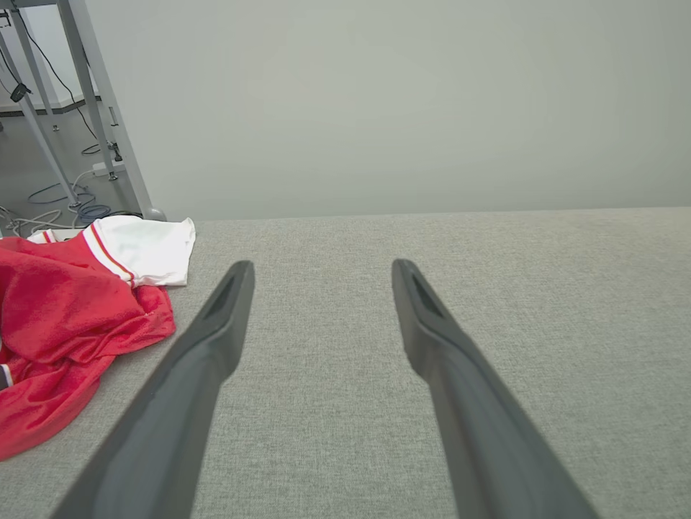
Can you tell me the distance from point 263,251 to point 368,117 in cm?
34.9

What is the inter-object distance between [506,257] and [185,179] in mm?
594

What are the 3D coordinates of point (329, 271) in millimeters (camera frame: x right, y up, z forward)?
(-17, -12, 358)

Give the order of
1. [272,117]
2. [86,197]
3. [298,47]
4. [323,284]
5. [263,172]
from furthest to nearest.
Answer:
[86,197]
[263,172]
[272,117]
[298,47]
[323,284]

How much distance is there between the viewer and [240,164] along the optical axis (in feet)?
2.160

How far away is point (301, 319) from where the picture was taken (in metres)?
0.303

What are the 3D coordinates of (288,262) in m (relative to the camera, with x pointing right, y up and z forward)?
(-0.061, -0.002, 0.371)

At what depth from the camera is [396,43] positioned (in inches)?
21.26

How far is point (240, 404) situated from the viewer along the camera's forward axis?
24.1cm

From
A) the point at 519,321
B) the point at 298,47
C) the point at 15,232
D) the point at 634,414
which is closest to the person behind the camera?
the point at 634,414

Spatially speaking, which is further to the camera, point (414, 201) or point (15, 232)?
point (15, 232)

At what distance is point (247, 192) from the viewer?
0.694 meters

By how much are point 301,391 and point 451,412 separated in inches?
7.89

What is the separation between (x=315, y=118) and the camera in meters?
0.607

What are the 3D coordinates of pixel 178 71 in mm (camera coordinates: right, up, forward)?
(-282, 318, 554)

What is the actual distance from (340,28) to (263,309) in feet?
1.501

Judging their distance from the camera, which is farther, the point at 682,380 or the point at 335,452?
the point at 682,380

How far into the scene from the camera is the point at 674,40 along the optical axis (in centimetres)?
54.1

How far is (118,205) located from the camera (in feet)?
4.094

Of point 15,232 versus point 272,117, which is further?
point 15,232

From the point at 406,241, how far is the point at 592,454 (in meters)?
0.245

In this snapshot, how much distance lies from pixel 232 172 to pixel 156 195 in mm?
183

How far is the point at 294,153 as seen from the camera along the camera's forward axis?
2.116ft
